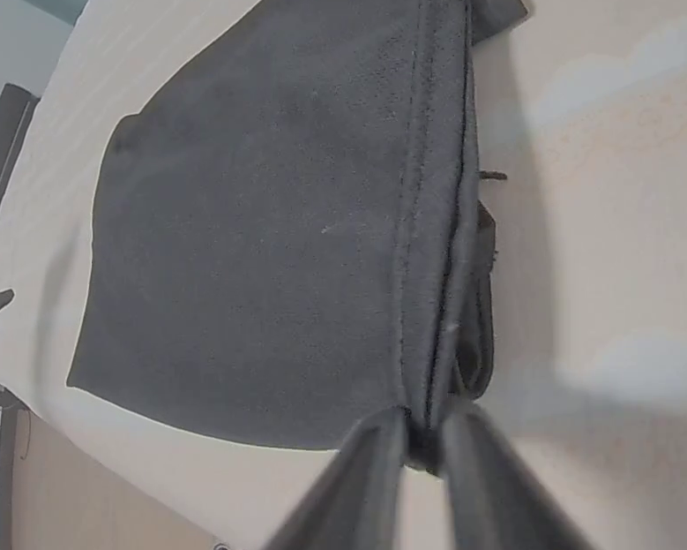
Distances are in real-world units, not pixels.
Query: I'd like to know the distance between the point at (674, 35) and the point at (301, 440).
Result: Approximately 6 in.
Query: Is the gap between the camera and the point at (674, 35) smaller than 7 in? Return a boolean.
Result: True
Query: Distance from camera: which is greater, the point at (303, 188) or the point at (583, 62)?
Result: Farther: the point at (303, 188)
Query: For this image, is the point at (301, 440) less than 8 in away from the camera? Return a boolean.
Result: True
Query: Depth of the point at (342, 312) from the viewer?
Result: Looks like 5 in.
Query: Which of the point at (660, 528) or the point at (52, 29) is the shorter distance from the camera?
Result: Should be the point at (660, 528).
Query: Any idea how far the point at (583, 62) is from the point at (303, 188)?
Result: approx 4 in
